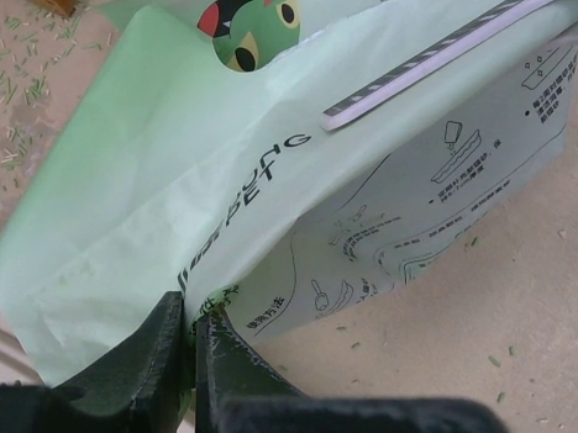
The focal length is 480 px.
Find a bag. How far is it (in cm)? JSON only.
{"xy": [203, 183], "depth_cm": 14.2}
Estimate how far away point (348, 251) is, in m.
0.188
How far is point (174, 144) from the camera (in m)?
0.151
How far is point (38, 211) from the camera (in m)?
0.156
